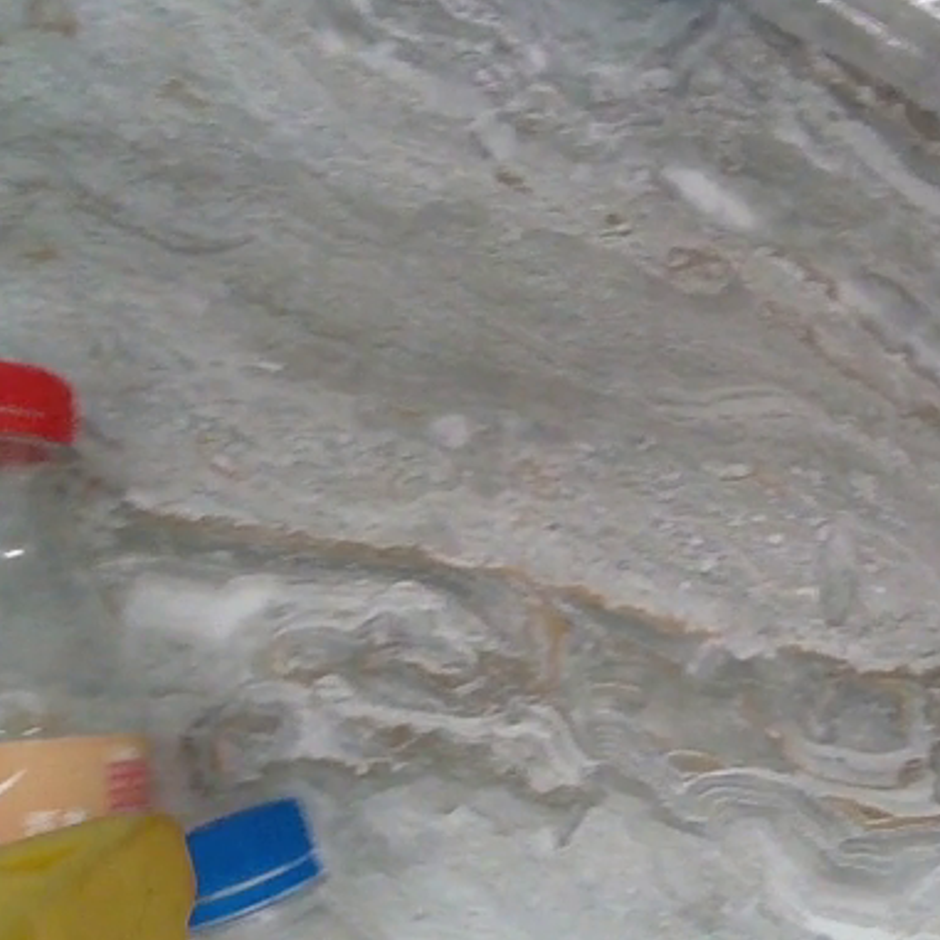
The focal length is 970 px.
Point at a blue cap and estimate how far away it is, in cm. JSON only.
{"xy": [255, 862], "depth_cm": 20.0}
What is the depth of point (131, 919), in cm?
8.4
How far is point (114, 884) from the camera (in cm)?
8.1
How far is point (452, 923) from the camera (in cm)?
24.6
